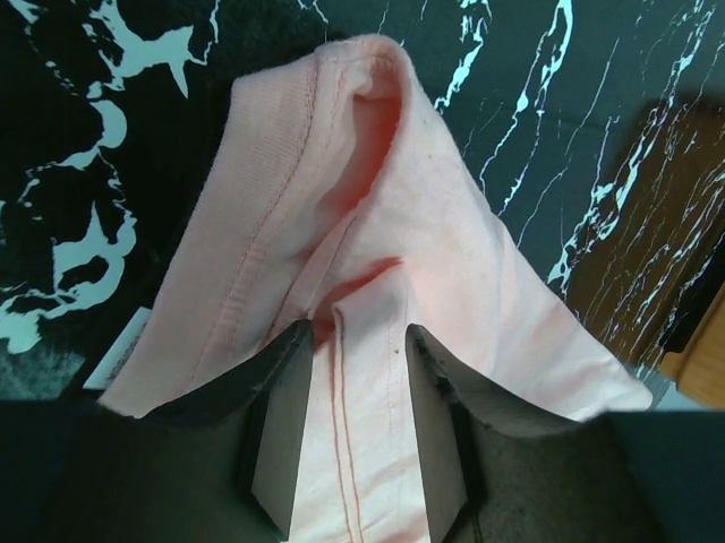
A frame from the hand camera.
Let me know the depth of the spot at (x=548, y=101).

187 mm

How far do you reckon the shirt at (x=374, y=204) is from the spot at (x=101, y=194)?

72 mm

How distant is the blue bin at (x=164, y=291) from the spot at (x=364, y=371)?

I don't see the blue bin anywhere in the frame.

